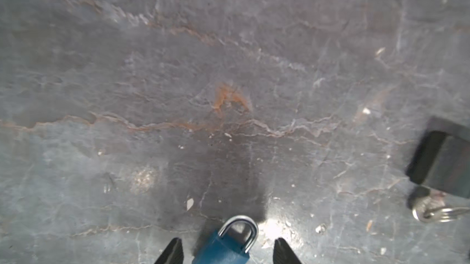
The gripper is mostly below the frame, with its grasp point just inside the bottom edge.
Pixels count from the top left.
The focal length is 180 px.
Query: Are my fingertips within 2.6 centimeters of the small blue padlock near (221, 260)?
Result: yes
